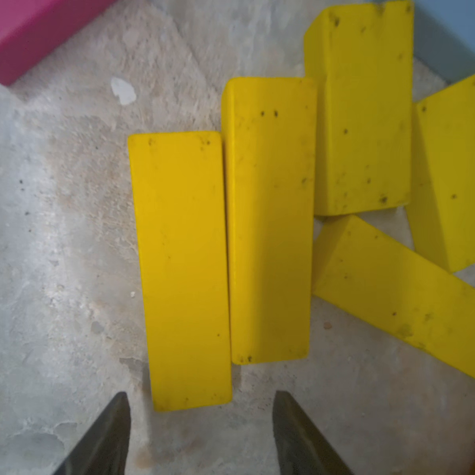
Operator: Would the yellow building block near (358, 38) have to move rightward in the image to sit directly above or below the yellow bar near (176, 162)?
Robot: No.
Operator: Which way does the yellow bar slide in the picture if it's pulled toward the yellow building block near (358, 38), left or right?
Robot: Right.
